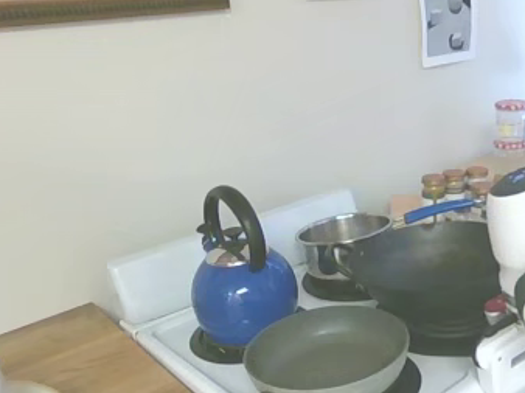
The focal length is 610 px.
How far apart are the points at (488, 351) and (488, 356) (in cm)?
0.5
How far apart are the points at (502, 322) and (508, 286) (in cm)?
4.5
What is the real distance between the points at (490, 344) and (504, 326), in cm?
2.5
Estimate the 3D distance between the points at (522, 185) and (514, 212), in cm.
2.8
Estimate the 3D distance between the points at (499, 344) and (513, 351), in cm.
2.0
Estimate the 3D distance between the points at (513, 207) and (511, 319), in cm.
14.8
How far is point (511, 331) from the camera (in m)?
0.706
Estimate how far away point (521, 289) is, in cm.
56.9
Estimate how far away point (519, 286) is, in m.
0.574
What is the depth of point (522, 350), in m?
0.709
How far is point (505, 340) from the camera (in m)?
0.696
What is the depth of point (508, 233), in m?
0.638
